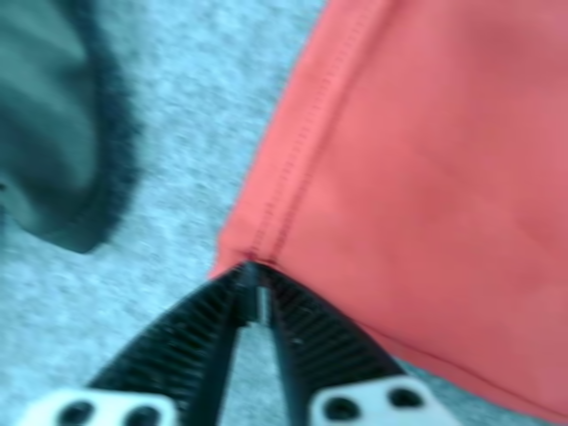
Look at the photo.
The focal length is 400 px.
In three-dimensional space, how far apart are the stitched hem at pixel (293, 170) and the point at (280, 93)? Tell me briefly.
Straight line: 2.4 cm.
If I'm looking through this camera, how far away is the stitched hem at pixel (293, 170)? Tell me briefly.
It's roughly 12.1 cm from the lens.
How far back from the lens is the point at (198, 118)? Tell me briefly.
12.3 cm.
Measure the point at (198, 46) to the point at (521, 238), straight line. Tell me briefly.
Approximately 11.4 cm.
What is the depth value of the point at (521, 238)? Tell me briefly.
I'd estimate 12.4 cm.
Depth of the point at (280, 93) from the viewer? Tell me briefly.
It's about 12.5 cm away.
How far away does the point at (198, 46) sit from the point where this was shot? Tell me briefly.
I'd say 12.1 cm.
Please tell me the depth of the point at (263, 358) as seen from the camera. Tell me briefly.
It's about 13.3 cm away.
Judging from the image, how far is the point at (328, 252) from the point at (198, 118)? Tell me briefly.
That's roughly 5.7 cm.
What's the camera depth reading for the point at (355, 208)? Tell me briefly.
12.3 cm.
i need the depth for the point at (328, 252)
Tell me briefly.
12.5 cm from the camera.
